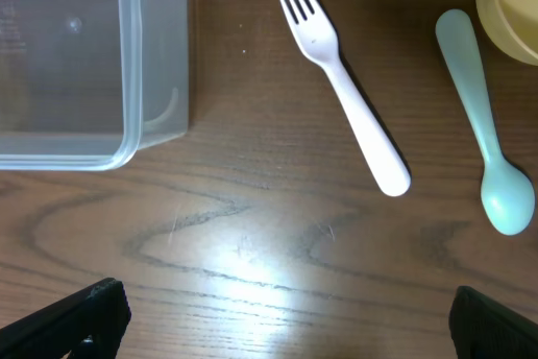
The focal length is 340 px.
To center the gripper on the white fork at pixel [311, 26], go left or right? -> right
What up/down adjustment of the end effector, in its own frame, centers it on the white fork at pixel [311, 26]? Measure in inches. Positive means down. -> -2.9
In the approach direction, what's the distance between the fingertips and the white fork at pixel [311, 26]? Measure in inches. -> 7.0
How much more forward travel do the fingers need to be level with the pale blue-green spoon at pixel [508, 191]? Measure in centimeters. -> 13.7
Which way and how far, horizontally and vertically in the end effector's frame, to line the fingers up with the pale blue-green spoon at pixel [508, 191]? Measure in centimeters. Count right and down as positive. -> [15.3, 2.8]
